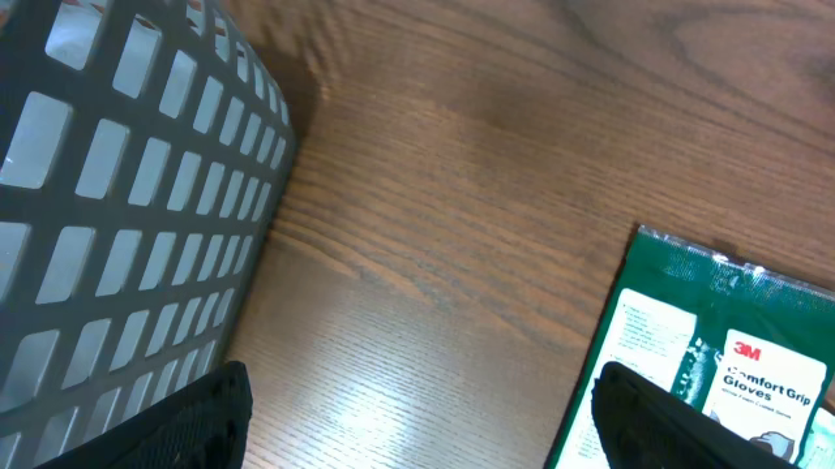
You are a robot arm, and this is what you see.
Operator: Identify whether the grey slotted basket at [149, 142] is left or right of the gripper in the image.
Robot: left
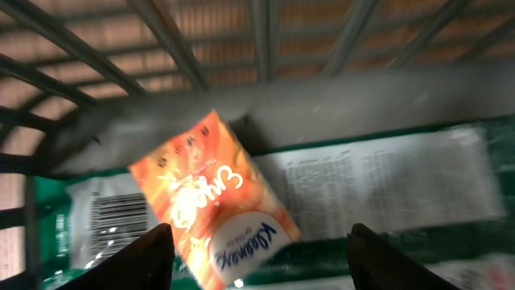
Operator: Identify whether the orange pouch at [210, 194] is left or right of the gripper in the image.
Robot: left
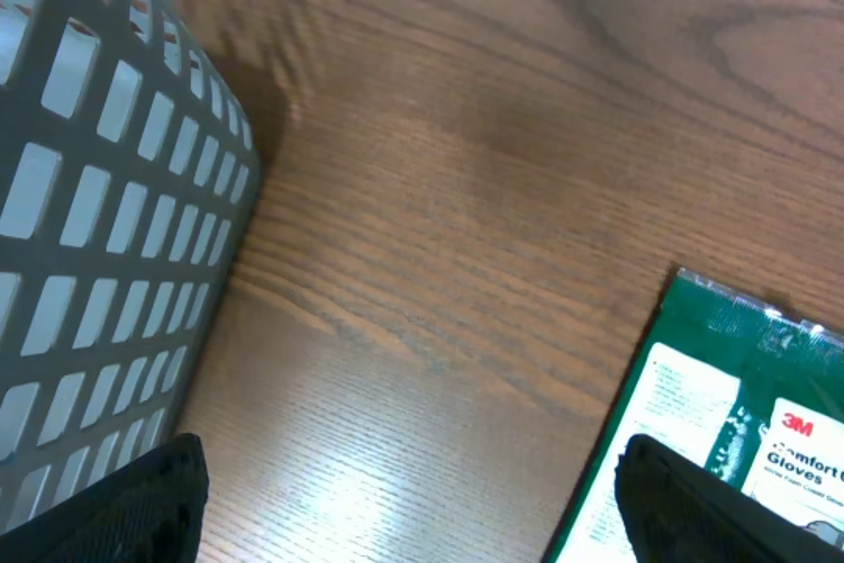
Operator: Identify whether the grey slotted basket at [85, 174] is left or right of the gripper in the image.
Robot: left
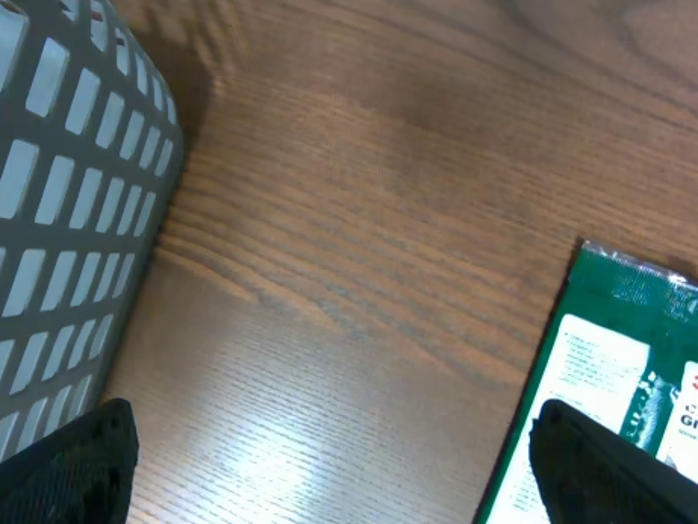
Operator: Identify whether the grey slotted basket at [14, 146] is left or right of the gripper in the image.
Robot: left
